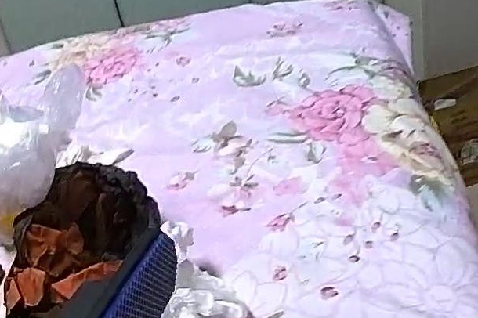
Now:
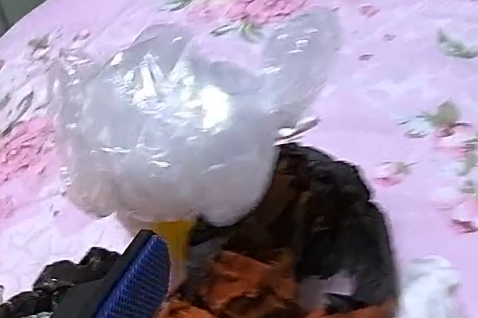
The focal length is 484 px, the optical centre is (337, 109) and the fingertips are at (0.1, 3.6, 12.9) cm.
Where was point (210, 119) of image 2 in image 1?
[9, 138]
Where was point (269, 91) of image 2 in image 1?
[46, 118]
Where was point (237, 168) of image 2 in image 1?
[25, 164]
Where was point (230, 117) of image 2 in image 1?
[20, 136]
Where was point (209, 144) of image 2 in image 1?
[10, 153]
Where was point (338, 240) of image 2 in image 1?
[131, 228]
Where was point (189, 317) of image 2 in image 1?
[21, 275]
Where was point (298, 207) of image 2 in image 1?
[98, 205]
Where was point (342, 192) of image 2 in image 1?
[126, 191]
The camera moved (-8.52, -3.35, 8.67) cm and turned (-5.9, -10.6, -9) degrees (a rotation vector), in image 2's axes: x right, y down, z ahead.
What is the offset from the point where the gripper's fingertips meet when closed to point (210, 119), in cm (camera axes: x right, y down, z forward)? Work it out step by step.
Match in image 1: (9, 138)
Lens distortion: too large to triangulate
Estimated depth: about 14.3 cm
Right of the camera = (x - centre x) * depth / focal length = (210 - 337) * 14.3 / 484 = -3.8 cm
Down from the camera = (y - centre y) * depth / focal length = (119 - 109) * 14.3 / 484 = 0.3 cm
Offset = (right, down, depth) - fingertips = (-3.8, 0.3, 14.3) - (0.1, 3.6, 12.9) = (-3.9, -3.3, 1.4) cm
Is that point where the fingertips would close? no
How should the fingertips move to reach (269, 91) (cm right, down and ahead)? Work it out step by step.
Match in image 1: (46, 118)
Lens distortion: too large to triangulate
Estimated depth: about 15.1 cm
Right of the camera = (x - centre x) * depth / focal length = (269 - 337) * 15.1 / 484 = -2.1 cm
Down from the camera = (y - centre y) * depth / focal length = (91 - 109) * 15.1 / 484 = -0.6 cm
Offset = (right, down, depth) - fingertips = (-2.1, -0.6, 15.1) - (0.1, 3.6, 12.9) = (-2.2, -4.2, 2.2) cm
Is that point where the fingertips would close? no
